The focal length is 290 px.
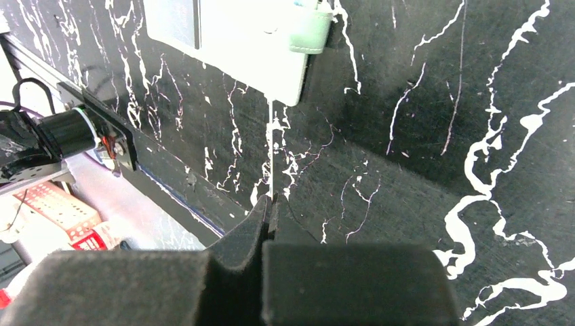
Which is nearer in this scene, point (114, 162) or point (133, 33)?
point (133, 33)

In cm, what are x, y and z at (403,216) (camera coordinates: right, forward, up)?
(7.3, 18.5, -3.2)

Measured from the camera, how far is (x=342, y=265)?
32mm

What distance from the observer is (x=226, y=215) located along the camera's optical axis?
326 millimetres

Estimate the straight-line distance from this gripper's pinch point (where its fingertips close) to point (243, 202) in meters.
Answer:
0.15

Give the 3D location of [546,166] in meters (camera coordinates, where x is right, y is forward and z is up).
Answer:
(0.114, 0.128, 0.000)

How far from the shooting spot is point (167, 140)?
331 millimetres

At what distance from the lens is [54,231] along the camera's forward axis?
2.177 feet

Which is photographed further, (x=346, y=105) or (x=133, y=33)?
(x=133, y=33)

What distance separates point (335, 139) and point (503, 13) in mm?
103

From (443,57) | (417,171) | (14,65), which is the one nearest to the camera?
(443,57)

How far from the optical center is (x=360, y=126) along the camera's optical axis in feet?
0.58

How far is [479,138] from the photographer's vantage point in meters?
0.14

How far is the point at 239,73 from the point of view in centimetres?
21.1

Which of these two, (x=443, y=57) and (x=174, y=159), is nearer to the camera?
(x=443, y=57)

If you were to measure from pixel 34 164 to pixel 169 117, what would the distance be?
0.673 ft

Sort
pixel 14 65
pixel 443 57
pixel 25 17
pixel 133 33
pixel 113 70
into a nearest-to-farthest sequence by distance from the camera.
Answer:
pixel 443 57 → pixel 133 33 → pixel 113 70 → pixel 25 17 → pixel 14 65

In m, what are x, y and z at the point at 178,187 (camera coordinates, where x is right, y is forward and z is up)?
(-0.137, 0.369, -0.026)

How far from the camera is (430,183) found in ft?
0.54

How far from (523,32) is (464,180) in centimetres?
7.1

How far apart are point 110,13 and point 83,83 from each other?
16.8 cm

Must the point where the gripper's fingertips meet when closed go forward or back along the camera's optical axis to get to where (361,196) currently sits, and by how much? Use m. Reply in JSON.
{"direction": "forward", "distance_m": 0.049}

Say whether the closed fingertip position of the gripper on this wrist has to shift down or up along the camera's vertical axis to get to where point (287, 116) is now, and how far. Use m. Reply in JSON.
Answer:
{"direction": "up", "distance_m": 0.052}

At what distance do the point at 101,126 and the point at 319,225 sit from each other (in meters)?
0.36

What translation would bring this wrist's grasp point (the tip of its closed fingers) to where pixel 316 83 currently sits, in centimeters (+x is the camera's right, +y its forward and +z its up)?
(2.5, 3.2, 6.9)

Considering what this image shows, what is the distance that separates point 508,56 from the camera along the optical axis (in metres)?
0.12

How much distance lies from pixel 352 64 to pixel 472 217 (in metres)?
0.11
